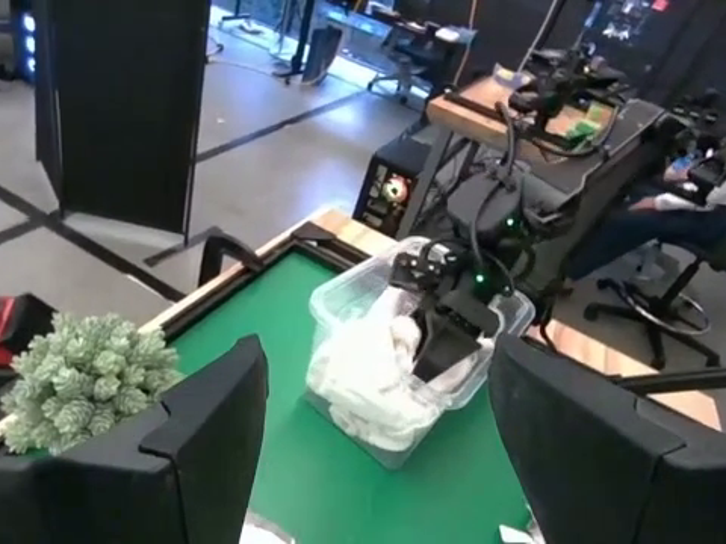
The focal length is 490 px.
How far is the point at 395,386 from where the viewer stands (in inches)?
18.36

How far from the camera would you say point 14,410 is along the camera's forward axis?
0.363 m

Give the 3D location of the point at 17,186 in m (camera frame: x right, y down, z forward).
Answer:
(-1.532, -0.379, 2.059)

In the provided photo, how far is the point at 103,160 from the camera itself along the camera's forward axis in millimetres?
1838

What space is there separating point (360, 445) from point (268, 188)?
228.0cm

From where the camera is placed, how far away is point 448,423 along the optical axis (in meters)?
0.622

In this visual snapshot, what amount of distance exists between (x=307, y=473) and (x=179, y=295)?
1.469 m

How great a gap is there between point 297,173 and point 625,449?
293.5 centimetres

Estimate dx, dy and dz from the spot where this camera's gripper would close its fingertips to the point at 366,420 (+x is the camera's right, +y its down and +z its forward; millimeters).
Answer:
(0, 134, 395)

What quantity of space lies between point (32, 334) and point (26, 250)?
2.942 feet

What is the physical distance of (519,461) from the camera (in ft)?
0.303

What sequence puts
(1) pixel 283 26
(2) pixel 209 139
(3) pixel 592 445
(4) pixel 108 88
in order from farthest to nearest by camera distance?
(1) pixel 283 26
(2) pixel 209 139
(4) pixel 108 88
(3) pixel 592 445

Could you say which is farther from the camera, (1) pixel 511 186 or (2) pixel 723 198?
(2) pixel 723 198

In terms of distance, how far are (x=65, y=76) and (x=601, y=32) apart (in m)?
3.359

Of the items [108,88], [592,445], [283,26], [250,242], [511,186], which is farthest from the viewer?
[283,26]

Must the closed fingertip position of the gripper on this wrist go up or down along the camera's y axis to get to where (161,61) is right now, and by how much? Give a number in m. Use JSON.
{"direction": "up", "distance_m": 0.732}

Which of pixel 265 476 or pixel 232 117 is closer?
pixel 265 476

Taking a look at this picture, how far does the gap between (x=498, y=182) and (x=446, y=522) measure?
1.150 feet

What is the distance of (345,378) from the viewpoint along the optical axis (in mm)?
490

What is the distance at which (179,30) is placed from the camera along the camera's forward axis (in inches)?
61.16

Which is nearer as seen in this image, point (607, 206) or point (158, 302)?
point (607, 206)

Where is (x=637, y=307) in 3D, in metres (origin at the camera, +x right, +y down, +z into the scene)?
(1.413, 0.185, 2.613)

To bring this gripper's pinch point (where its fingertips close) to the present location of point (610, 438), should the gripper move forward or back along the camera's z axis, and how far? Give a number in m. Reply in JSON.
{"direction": "back", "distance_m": 0.042}

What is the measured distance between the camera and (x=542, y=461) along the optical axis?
0.085 metres

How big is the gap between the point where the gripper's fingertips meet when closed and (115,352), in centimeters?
34.9

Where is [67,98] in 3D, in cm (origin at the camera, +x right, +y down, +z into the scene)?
(-107.0, -62.6, 169.6)

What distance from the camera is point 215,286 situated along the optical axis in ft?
2.206
